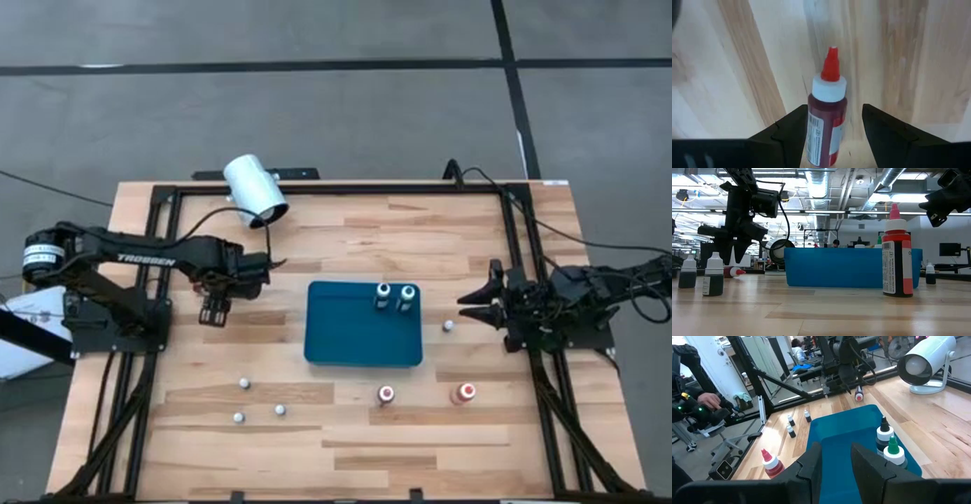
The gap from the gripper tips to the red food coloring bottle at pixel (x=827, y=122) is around 0.01 metres.
